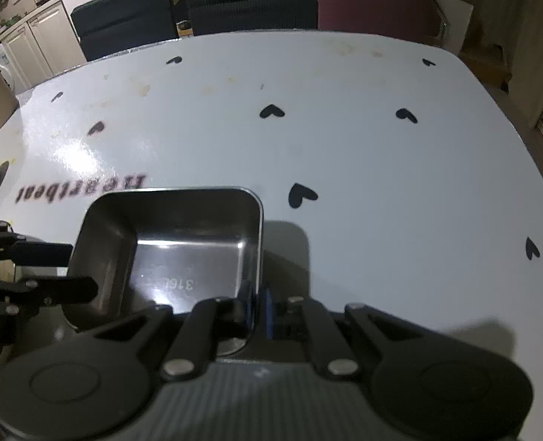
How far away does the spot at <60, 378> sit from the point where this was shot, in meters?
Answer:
0.043 m
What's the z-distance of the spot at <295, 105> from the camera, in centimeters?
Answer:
27.3 cm
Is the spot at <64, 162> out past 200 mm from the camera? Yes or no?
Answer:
yes
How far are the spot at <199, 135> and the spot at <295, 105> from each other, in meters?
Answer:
0.105 m
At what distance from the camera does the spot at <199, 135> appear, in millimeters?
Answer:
256 mm
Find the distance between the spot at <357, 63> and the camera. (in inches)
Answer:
12.7 in
